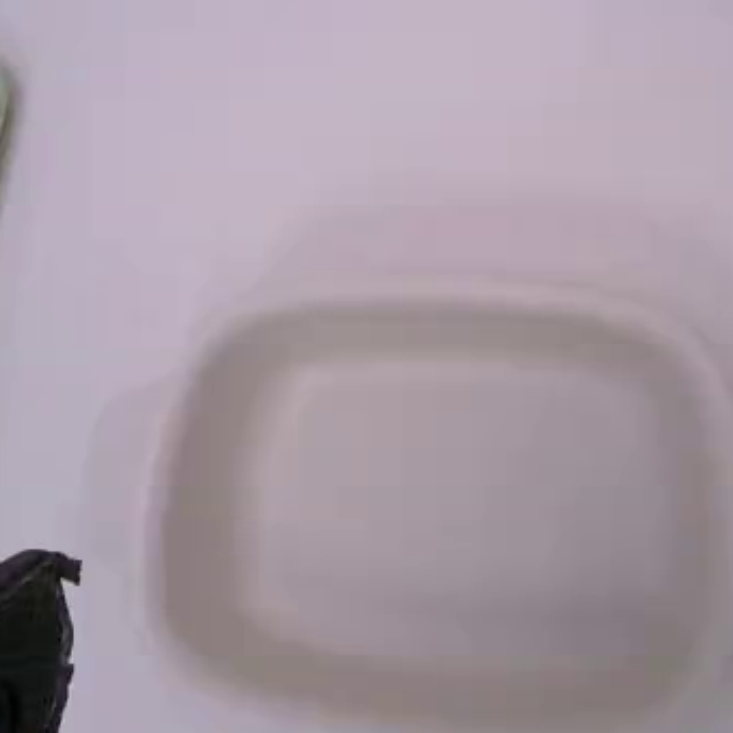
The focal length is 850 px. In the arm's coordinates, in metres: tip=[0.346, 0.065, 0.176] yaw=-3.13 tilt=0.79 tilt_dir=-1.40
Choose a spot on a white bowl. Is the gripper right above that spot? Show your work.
White bowl: pixel (450, 491)
Going straight down, the gripper lands at: (580, 580)
Gap right in the picture: about -0.045 m
Gap up in the picture: about 0.031 m
Picture right, in the arm's axes = (cos(yaw), sin(yaw)) = (cos(-3.13), sin(-3.13)) = (-1.000, -0.012)
Picture up, in the arm's axes = (-sin(yaw), cos(yaw)) = (0.012, -1.000)
Move = gap right * picture right + gap up * picture up = -0.045 * (-1.000, -0.012) + 0.031 * (0.012, -1.000) = (0.045, -0.030) m
Target = tip + move = (0.346, 0.065) + (0.045, -0.030) = (0.391, 0.035) m
Length of the move = sqrt(0.045^2 + (-0.030)^2) = 0.054 m
Lined up (within 0.02 m)? 0.054 >= 0.02, so no
